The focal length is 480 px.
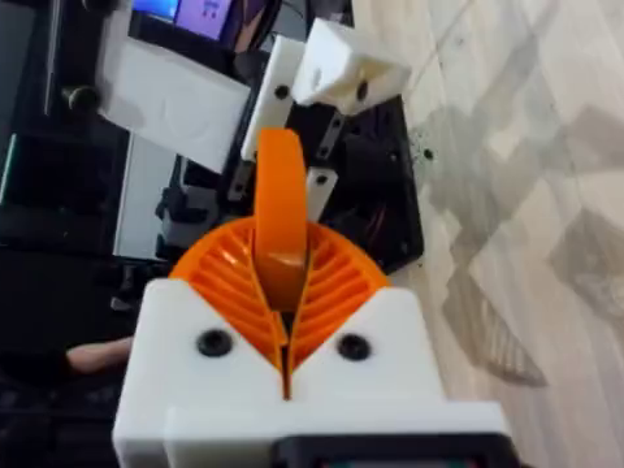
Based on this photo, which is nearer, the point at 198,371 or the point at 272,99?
the point at 198,371

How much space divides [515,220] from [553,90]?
0.090 metres

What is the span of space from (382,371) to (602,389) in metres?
0.197

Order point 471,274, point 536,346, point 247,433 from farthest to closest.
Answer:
point 471,274 > point 536,346 > point 247,433

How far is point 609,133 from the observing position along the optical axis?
288mm

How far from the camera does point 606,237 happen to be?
281 mm

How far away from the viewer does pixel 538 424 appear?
0.993ft

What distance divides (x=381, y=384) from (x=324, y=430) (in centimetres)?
2.7

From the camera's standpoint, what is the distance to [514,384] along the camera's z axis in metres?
0.324

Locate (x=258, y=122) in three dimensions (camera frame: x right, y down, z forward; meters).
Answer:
(-0.031, -0.064, 0.272)

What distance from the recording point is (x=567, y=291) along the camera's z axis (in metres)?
0.299

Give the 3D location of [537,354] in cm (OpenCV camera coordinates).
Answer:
(14.1, 7.6, 31.2)

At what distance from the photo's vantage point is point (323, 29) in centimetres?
22.9

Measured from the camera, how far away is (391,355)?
14.1cm

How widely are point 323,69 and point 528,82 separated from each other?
19.5 centimetres

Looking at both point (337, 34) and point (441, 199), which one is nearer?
point (337, 34)

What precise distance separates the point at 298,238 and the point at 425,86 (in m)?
0.341

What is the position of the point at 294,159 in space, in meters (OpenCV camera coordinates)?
(-0.007, -0.029, 0.184)

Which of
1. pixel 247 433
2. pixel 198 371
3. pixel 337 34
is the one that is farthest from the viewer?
pixel 337 34

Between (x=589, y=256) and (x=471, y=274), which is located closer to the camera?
(x=589, y=256)

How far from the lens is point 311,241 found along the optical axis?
0.180 meters

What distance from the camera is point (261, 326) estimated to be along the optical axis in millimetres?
157

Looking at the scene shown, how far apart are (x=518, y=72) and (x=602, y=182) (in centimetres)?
11.6
